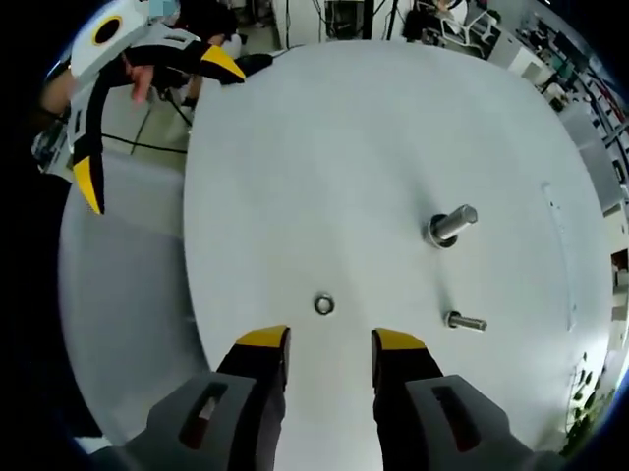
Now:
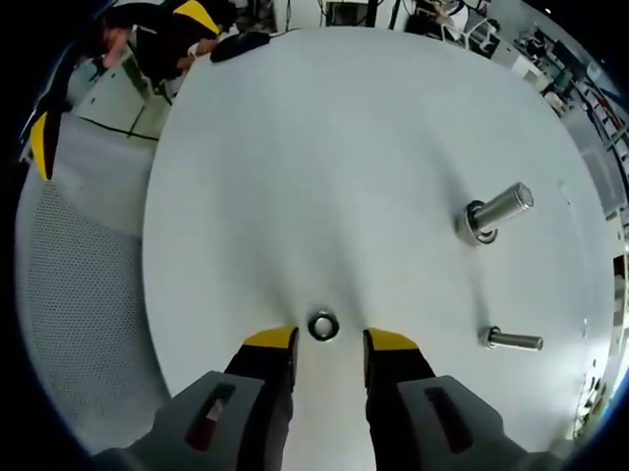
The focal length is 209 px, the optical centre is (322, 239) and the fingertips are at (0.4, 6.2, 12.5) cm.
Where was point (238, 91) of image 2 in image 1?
[250, 116]
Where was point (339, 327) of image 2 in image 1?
[334, 305]
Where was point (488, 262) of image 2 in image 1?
[450, 262]
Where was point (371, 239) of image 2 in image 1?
[356, 246]
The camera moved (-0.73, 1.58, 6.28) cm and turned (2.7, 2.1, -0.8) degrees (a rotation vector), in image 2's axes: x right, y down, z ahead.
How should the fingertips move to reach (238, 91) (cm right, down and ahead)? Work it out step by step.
Same point in image 1: (250, 116)
Lens distortion: too large to triangulate
Depth ≈ 18.8 cm
Right of the camera ≈ -10.0 cm
Down from the camera ≈ -17.7 cm
From the fingertips = (right, down, depth) - fingertips = (-10.0, -17.7, 18.8) - (0.4, 6.2, 12.5) = (-10.4, -23.9, 6.3) cm
Between the fingers? no
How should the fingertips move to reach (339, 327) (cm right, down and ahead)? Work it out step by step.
Same point in image 1: (334, 305)
Lens distortion: small
With the camera's turn undone = (334, 305) rotated by (-2.7, -2.1, 0.8) degrees = (325, 316)
Disparity in x = 325 - 339 = -14 px
Pixels from centre = 325 - 322 = 3 px
Depth = (focal length * move right - pixels from centre * move ahead) / disparity = (209 * (-0.73) - 3 * 6.28) / (-14) = (-152.57 - 18.84) / (-14) = -171.41 / (-14) = 12.2 cm
Right of the camera ≈ 1.1 cm
Down from the camera ≈ 5.5 cm
From the fingertips = (right, down, depth) - fingertips = (1.1, 5.5, 12.2) - (0.4, 6.2, 12.5) = (0.7, -0.7, -0.3) cm
Between the fingers? yes
